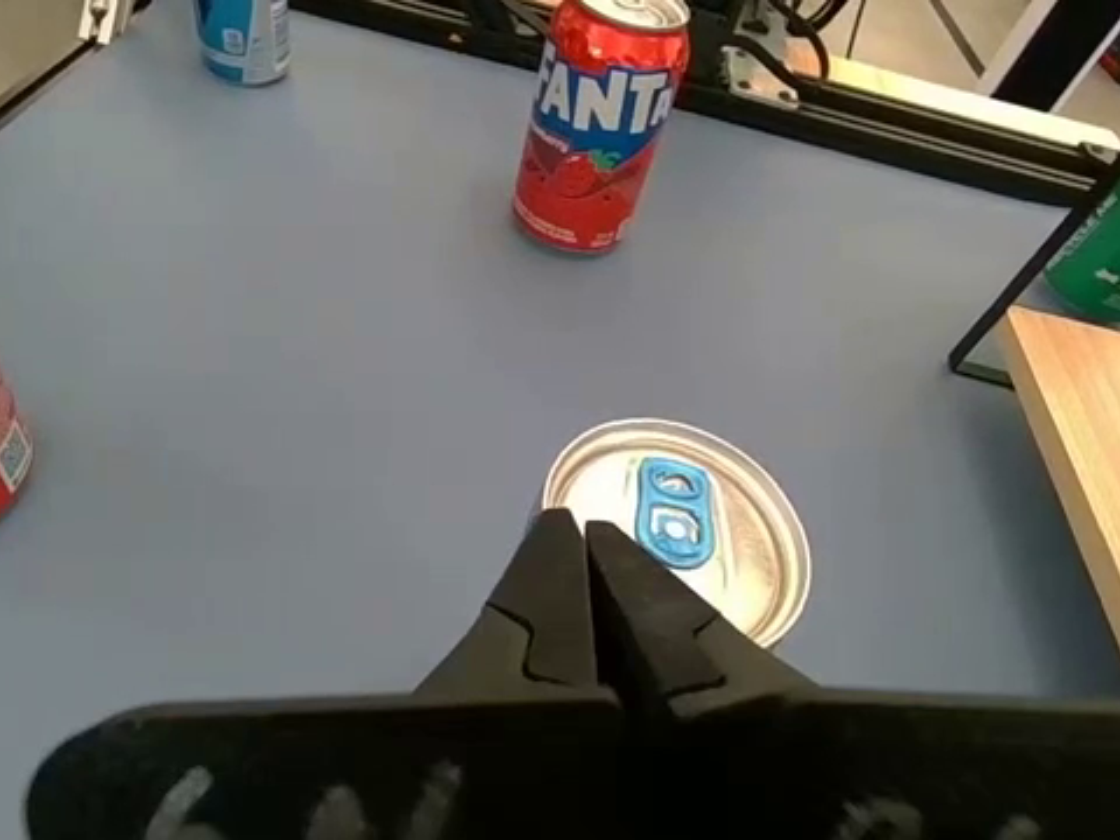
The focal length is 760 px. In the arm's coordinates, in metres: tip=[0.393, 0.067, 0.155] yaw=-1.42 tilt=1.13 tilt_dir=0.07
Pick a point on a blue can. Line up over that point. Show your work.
Blue can: pixel (236, 45)
Where the gripper would land: below the image
Error right in the image ≈ -0.161 m
Error up in the image ≈ 0.404 m
Image right, in the arm's axes = (cos(yaw), sin(yaw)) = (cos(-1.42), sin(-1.42)) = (0.150, -0.989)
Image up, in the arm's axes = (-sin(yaw), cos(yaw)) = (0.989, 0.150)
Move = error right × image right + error up × image up = -0.161 × (0.150, -0.989) + 0.404 × (0.989, 0.150) = (0.375, 0.220) m
Goal = tip + move = (0.393, 0.067) + (0.375, 0.220) = (0.768, 0.287) m
Length of the move = √(0.375² + 0.220²) = 0.435 m
Lined up before the move (within 0.02 m)? 0.435 ≥ 0.02, so no
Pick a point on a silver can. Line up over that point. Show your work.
Silver can: pixel (652, 477)
Where the gripper would land: below the image
Error right in the image ≈ 0.019 m
Error up in the image ≈ 0.033 m
Image right, in the arm's axes = (cos(yaw), sin(yaw)) = (cos(-1.42), sin(-1.42)) = (0.150, -0.989)
Image up, in the arm's axes = (-sin(yaw), cos(yaw)) = (0.989, 0.150)
Move = error right × image right + error up × image up = 0.019 × (0.150, -0.989) + 0.033 × (0.989, 0.150) = (0.035, -0.014) m
Goal = tip + move = (0.393, 0.067) + (0.035, -0.014) = (0.428, 0.053) m
Length of the move = √(0.035² + (-0.014)²) = 0.038 m
Lined up before the move (within 0.02 m)? 0.038 ≥ 0.02, so no
